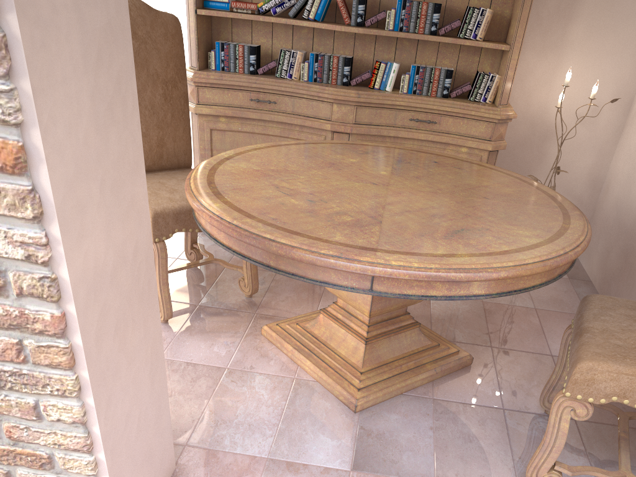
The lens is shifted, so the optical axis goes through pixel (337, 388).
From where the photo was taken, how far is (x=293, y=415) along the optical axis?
215cm

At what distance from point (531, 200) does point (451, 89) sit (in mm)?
1531

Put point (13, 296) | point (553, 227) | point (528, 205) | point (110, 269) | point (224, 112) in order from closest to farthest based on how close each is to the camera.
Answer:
point (13, 296), point (110, 269), point (553, 227), point (528, 205), point (224, 112)

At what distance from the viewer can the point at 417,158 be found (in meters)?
2.57

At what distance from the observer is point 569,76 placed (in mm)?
2956

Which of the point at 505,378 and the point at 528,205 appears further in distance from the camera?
the point at 505,378

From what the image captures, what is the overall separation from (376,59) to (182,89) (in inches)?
49.9

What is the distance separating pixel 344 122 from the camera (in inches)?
127

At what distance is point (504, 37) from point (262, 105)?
141cm

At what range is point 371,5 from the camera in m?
3.13

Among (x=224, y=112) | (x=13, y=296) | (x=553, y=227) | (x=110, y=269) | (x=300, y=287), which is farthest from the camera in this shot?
(x=224, y=112)

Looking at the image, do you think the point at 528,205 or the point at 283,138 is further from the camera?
the point at 283,138

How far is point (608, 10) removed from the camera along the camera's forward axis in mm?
3051

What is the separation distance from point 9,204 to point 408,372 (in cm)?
165

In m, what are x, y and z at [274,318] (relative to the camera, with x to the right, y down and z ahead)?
(-0.30, -0.35, 2.75)

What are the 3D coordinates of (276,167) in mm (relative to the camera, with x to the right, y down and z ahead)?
(-240, -880, 2235)

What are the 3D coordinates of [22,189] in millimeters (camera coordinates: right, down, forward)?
(-537, -341, 961)

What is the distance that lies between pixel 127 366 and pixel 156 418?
284 millimetres

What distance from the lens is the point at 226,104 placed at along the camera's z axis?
3.29 m

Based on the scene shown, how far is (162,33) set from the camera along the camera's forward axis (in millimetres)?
2468

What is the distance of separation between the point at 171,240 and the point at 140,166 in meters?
2.23

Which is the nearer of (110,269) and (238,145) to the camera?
(110,269)

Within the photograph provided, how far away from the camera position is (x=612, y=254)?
3.24 m
